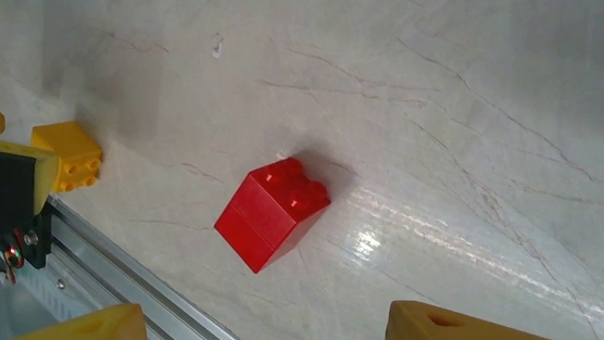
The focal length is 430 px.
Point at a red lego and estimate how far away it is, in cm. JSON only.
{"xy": [276, 204], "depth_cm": 18.3}
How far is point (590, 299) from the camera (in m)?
0.149
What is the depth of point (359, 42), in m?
0.178
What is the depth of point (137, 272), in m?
0.312
